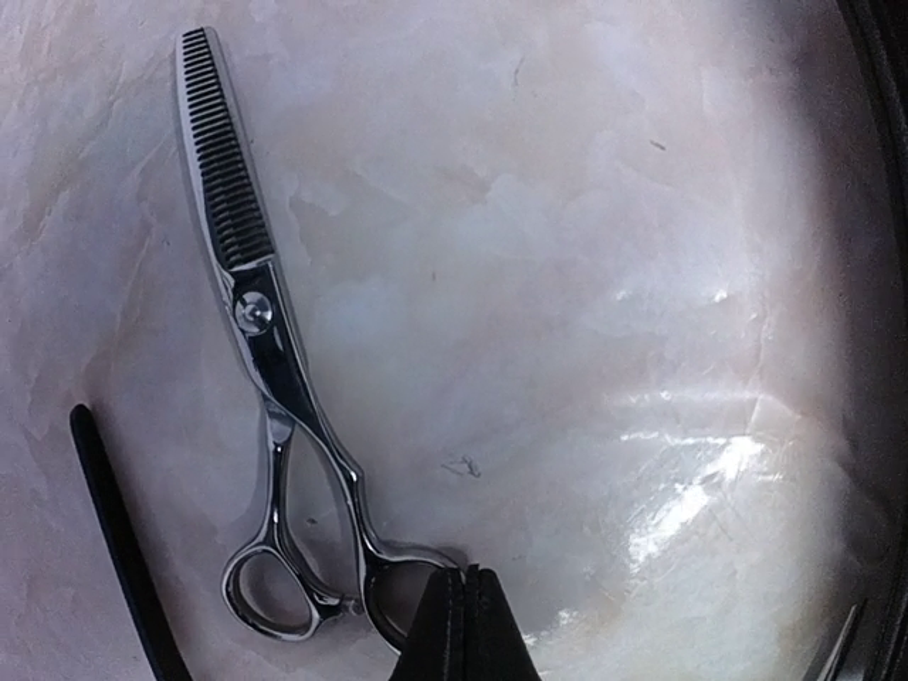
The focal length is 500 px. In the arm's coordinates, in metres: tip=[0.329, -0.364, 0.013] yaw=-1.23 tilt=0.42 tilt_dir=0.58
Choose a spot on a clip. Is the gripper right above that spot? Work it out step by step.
Clip: at (121, 545)
Going straight down, the gripper lands at: (463, 580)
Offset right in the picture: about -0.086 m
Offset up in the picture: about 0.001 m
Picture right, in the arm's axes = (cos(yaw), sin(yaw)) = (cos(-1.23), sin(-1.23)) = (0.334, -0.942)
Picture up, in the arm's axes = (-sin(yaw), cos(yaw)) = (0.942, 0.334)
Move = offset right * picture right + offset up * picture up = -0.086 * (0.334, -0.942) + 0.001 * (0.942, 0.334) = (-0.028, 0.081) m
Goal = tip + move = (0.329, -0.364) + (-0.028, 0.081) = (0.301, -0.283) m
Distance to move = sqrt((-0.028)^2 + 0.081^2) = 0.086 m
Lined up (within 0.02 m)? 0.086 >= 0.02, so no
